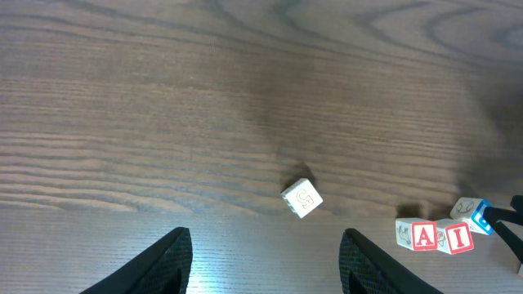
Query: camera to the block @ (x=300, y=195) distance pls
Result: 27.9 cm
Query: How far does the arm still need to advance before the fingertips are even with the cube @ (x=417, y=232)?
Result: 14.8 cm
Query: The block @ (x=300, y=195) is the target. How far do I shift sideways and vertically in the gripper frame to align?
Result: right 3.9 cm; down 9.6 cm
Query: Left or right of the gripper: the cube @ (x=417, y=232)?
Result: right
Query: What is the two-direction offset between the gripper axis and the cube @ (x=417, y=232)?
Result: right 16.9 cm; down 13.9 cm
